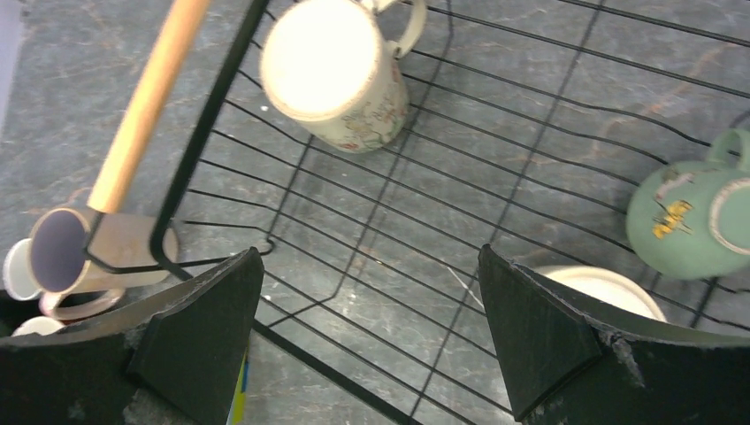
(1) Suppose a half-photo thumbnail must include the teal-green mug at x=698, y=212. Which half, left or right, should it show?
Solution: right
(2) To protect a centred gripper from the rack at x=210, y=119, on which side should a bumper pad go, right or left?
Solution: left
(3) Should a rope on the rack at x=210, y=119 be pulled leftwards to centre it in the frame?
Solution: no
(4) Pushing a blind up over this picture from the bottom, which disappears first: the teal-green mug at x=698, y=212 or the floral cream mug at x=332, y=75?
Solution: the teal-green mug
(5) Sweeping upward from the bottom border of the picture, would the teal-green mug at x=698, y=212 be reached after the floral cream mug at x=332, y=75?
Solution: no
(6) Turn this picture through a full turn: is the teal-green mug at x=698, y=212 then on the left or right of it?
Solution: right
